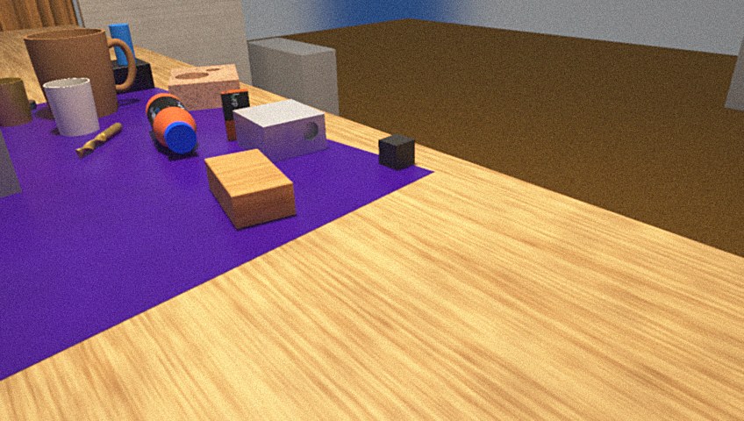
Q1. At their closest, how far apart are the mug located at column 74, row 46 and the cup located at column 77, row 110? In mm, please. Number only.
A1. 16

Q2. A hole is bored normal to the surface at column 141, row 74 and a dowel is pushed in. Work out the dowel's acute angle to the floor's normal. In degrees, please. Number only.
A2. 90

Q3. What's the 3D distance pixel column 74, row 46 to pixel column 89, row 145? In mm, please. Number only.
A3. 156

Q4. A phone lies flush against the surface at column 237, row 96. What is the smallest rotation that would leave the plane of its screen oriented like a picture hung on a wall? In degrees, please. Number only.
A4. 1

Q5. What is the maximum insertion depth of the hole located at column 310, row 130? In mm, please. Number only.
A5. 8

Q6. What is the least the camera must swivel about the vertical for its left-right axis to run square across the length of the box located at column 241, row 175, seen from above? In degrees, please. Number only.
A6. 27

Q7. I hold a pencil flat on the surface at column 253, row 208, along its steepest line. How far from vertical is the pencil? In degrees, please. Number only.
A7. 0

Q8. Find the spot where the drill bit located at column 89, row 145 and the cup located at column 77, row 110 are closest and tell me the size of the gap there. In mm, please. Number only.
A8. 24

